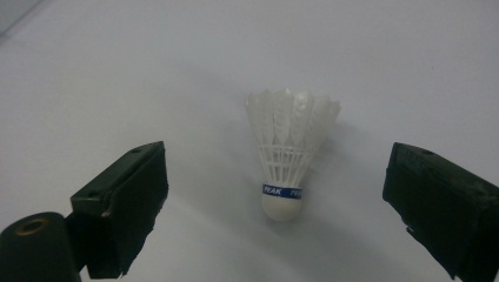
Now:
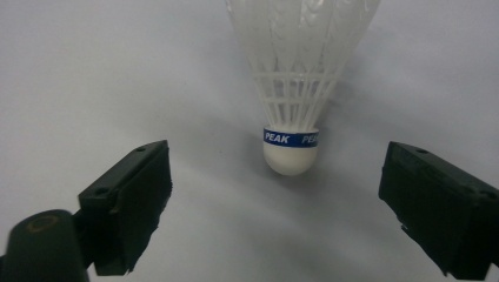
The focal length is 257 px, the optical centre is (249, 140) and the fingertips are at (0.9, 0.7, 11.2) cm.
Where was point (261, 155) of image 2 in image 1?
[259, 205]
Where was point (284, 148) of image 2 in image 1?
[278, 198]
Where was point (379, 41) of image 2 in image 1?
[345, 132]
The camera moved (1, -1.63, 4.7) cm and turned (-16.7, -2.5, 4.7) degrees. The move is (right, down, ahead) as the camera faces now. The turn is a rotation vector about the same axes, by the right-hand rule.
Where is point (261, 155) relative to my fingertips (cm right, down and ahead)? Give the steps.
Same point in image 1: (259, 205)
Lens distortion: small
With the camera's turn undone = (259, 205) rotated by (16.7, 2.5, -4.7) degrees = (272, 127)
Shift in y = 127 - 155 = -28 px
Pixels from centre = 127 - 140 = -13 px
Depth = (focal length × move down - pixels from centre × move ahead) / shift = (257 × (-1.63) - (-13) × 4.7) / (-28) = (-418.91 - (-61.1)) / (-28) = -357.81 / (-28) = 12.8 cm
Right of the camera = (x - centre x) × depth / focal length = (261 - 249) × 12.8 / 257 = 0.6 cm
Down from the camera = (y - centre y) × depth / focal length = (155 - 140) × 12.8 / 257 = 0.7 cm
Offset = (right, down, depth) - fingertips = (0.6, 0.7, 12.8) - (0.9, 0.7, 11.2) = (-0.3, 0.0, 1.6) cm
Between the fingers? maybe
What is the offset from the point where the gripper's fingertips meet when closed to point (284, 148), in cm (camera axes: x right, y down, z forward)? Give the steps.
Same point in image 1: (278, 198)
Lens distortion: small
With the camera's turn undone = (278, 198) rotated by (16.7, 2.5, -4.7) degrees = (290, 119)
Shift in y = 119 - 148 = -29 px
Pixels from centre = 119 - 140 = -21 px
Depth = (focal length × move down - pixels from centre × move ahead) / shift = (257 × (-1.63) - (-21) × 4.7) / (-29) = (-418.91 - (-98.7)) / (-29) = -320.21 / (-29) = 11.0 cm
Right of the camera = (x - centre x) × depth / focal length = (284 - 249) × 11.0 / 257 = 1.5 cm
Down from the camera = (y - centre y) × depth / focal length = (148 - 140) × 11.0 / 257 = 0.3 cm
Offset = (right, down, depth) - fingertips = (1.5, 0.3, 11.0) - (0.9, 0.7, 11.2) = (0.6, -0.4, -0.2) cm
Between the fingers? yes
